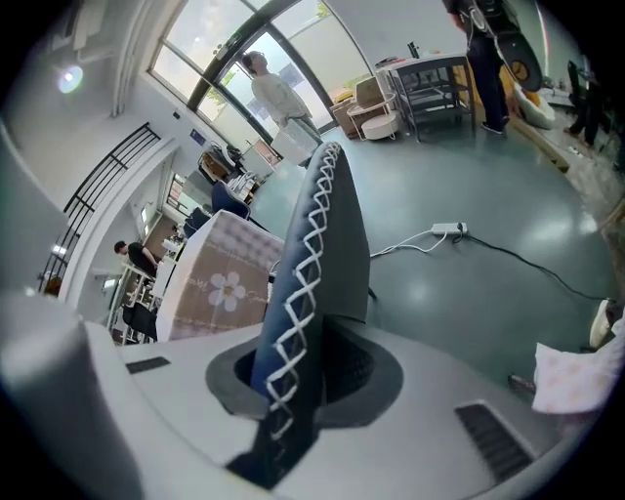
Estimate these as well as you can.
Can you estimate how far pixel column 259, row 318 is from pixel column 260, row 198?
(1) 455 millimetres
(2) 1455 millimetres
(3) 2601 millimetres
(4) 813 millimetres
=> 3
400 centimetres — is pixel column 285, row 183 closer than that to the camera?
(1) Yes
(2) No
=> 1
